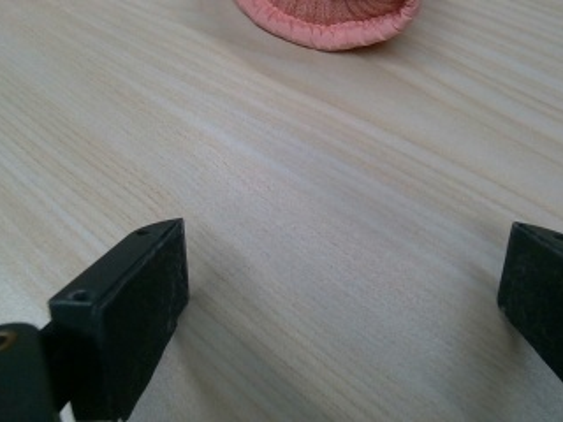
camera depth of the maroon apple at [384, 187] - Not in view
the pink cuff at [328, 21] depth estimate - 0.144 m
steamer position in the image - Not in view
